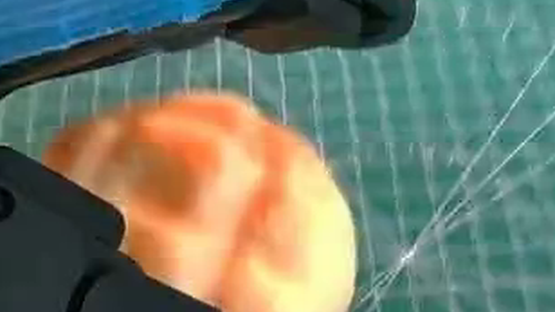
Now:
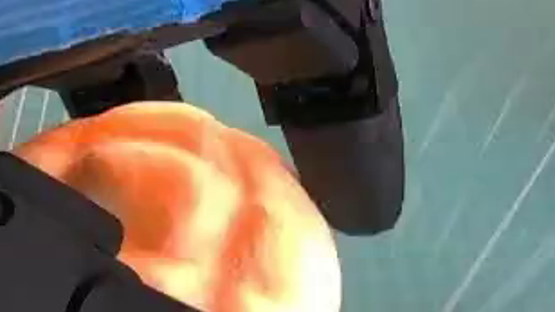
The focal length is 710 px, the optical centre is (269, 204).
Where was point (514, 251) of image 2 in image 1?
out of view
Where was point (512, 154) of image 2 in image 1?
out of view
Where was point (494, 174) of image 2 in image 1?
out of view
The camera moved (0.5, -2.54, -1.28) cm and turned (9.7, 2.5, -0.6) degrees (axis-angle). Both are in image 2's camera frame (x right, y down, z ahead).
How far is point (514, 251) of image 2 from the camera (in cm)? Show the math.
In image 1: out of view, so can't triangulate
Depth by eye ≈ 23.6 cm
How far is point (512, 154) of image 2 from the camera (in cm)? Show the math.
In image 1: out of view, so can't triangulate
Depth by eye ≈ 26.4 cm
